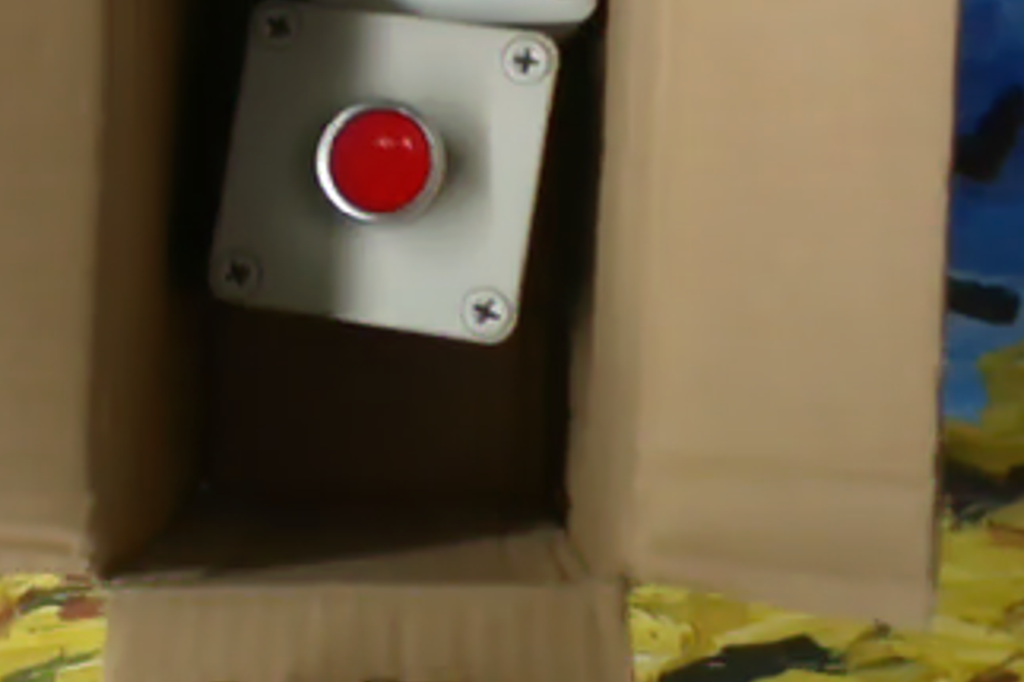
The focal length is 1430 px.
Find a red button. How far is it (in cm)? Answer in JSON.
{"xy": [378, 153], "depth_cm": 32.2}
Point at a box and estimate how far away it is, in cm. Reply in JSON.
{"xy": [359, 502], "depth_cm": 39.7}
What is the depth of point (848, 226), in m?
0.26
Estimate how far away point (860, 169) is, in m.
0.26
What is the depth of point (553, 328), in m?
0.40
